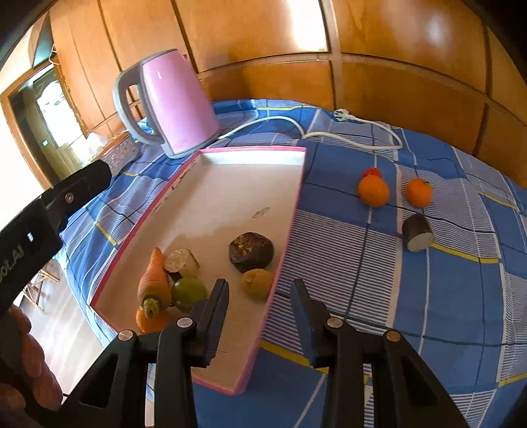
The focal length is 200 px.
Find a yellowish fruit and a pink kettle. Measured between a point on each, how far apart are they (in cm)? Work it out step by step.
Yellowish fruit: at (256, 283), depth ≈ 15.5 cm
Pink kettle: at (167, 102), depth ≈ 29.7 cm
Gap across the image ≈ 32.9 cm
Depth gap = 29.7 - 15.5 = 14.2 cm
Distance = √(gap across the image² + depth gap²) = √(32.9² + 14.2²) = 35.8 cm
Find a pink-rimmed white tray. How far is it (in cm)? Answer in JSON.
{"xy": [230, 184], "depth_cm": 27.9}
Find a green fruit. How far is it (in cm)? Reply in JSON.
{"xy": [188, 291], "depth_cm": 15.3}
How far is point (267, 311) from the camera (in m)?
0.134
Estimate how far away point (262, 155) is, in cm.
28.9
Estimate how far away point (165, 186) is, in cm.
26.2
